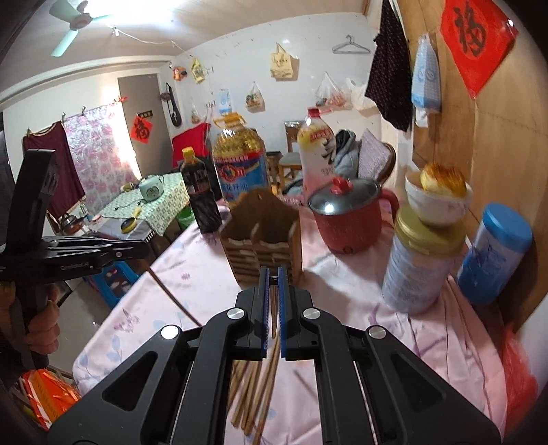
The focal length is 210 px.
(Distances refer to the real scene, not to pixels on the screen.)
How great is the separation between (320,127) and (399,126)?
0.869 metres

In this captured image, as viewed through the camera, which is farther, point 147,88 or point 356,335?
point 147,88

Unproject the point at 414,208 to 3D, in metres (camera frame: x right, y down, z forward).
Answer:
(0.210, -0.017, 0.268)

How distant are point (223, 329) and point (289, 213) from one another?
1.092 feet

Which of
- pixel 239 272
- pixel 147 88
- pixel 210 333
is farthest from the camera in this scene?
pixel 147 88

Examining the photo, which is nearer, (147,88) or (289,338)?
(289,338)

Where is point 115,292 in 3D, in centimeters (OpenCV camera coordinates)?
(-145.1, 66.9, 143.3)

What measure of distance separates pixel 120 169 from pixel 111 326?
2458mm

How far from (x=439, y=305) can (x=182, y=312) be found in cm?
52.8

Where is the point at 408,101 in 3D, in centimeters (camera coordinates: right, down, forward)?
(74.4, -65.5, 85.8)

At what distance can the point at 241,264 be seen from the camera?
42.6 centimetres

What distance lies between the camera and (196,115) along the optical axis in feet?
8.768

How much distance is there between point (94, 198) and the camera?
1.729 meters

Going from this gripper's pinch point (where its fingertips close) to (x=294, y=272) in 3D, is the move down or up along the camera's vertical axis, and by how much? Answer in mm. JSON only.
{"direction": "down", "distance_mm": 65}

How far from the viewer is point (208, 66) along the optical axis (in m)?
2.215

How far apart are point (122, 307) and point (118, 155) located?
8.086 ft

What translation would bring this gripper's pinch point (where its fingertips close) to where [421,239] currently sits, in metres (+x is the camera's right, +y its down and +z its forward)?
(0.207, -0.008, 0.117)

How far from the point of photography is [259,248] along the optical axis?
0.382 metres

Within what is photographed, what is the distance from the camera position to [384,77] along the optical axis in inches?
33.59

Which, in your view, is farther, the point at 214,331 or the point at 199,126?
the point at 199,126

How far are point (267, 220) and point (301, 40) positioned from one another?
249.1cm

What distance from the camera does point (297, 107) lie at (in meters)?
2.271

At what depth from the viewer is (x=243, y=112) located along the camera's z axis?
2.494m

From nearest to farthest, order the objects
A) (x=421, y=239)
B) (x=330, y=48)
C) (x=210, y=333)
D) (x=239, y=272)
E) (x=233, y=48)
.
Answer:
(x=210, y=333)
(x=421, y=239)
(x=239, y=272)
(x=330, y=48)
(x=233, y=48)

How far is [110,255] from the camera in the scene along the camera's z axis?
136 mm

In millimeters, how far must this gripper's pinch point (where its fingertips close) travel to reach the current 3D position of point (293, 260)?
252

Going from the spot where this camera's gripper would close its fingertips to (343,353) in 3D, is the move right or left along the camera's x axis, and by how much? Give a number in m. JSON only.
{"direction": "right", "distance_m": 0.020}
